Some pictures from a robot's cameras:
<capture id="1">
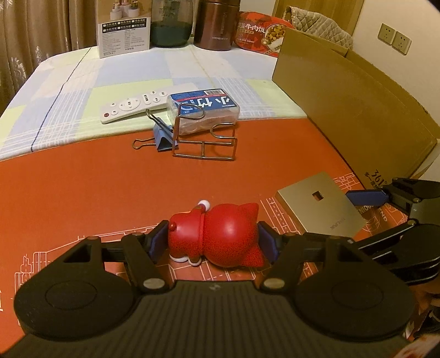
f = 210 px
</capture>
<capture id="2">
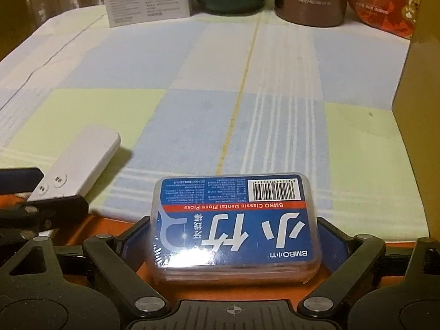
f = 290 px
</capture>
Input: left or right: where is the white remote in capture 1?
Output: left
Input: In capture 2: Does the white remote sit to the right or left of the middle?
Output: left
